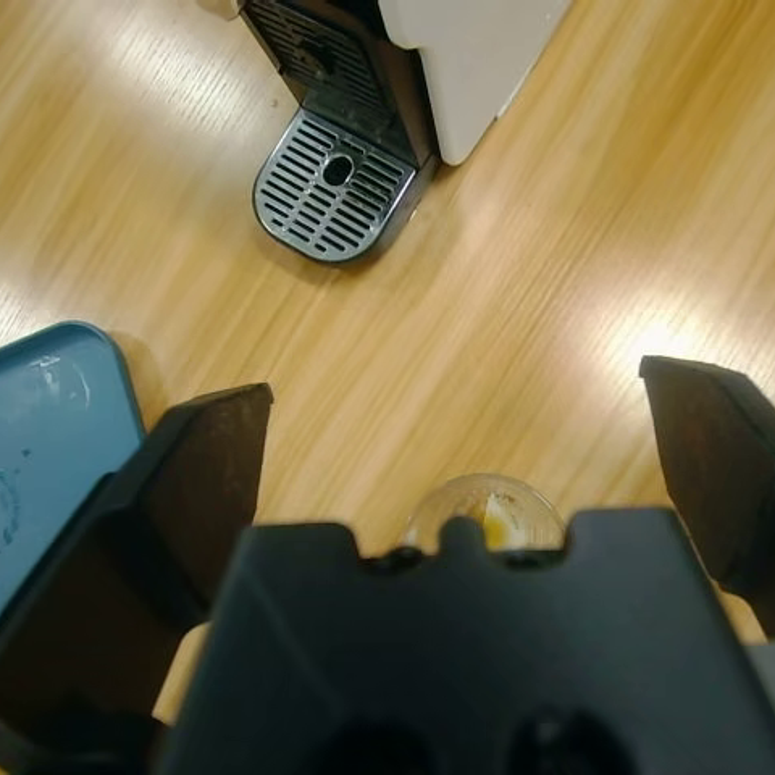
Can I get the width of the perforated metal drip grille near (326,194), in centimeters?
8.0 cm

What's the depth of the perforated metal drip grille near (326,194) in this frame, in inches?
10.8 in

